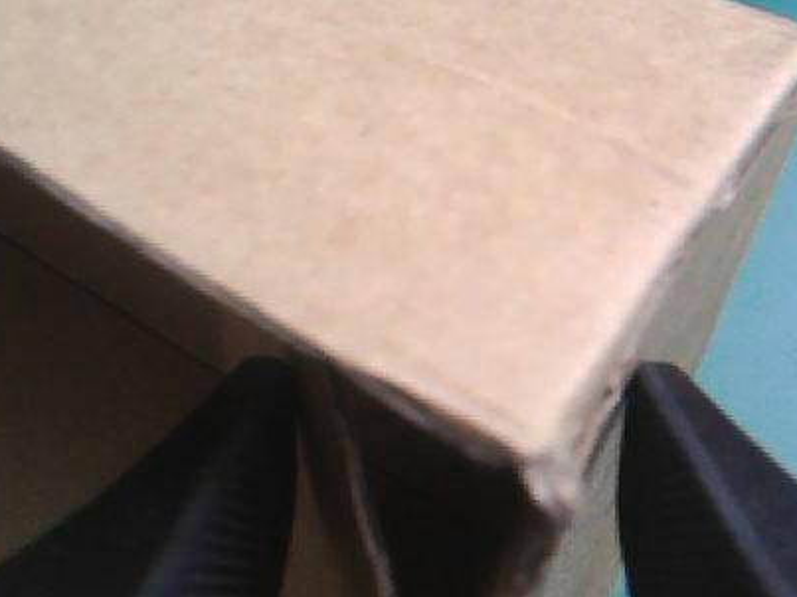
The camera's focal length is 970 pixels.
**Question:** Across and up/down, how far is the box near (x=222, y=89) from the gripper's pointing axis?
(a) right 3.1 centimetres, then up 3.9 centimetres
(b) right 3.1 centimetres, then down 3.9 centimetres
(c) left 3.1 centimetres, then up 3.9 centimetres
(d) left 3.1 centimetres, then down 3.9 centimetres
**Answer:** (c) left 3.1 centimetres, then up 3.9 centimetres

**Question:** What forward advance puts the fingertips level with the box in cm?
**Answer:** 2.0 centimetres

